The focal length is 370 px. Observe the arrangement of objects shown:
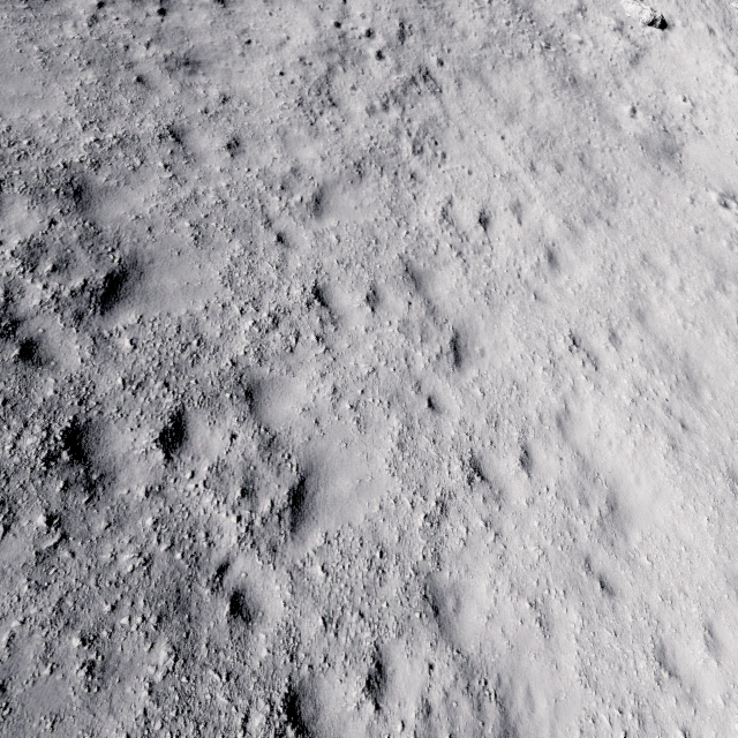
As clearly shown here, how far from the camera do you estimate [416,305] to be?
7.40 metres

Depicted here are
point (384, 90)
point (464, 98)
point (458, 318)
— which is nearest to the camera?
point (458, 318)

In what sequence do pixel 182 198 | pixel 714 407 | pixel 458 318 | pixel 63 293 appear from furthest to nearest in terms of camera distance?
pixel 714 407 → pixel 458 318 → pixel 182 198 → pixel 63 293

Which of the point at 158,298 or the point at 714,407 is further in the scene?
the point at 714,407

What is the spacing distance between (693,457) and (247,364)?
9089 mm

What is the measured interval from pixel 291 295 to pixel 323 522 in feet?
12.3

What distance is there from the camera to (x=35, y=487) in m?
4.18

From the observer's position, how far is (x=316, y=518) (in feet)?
17.1

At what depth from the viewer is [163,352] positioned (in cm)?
533

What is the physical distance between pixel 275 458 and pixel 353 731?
3392 millimetres

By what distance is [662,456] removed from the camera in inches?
298

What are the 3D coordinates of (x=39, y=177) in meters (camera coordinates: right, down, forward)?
(-4.99, -2.91, 5.60)

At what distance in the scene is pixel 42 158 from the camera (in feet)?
18.8

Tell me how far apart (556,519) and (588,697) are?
2413 mm

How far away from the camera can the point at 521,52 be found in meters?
13.6

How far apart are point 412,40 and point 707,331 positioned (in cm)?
1205

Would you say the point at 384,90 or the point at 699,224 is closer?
the point at 384,90

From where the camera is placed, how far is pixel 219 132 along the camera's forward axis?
7352 millimetres

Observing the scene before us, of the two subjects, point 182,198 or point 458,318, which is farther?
point 458,318

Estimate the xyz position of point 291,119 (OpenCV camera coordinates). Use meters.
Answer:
(-1.75, -5.61, 8.29)

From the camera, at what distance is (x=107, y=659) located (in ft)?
12.7

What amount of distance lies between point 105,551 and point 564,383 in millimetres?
8155

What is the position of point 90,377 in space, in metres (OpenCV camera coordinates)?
(-3.66, 0.11, 4.85)
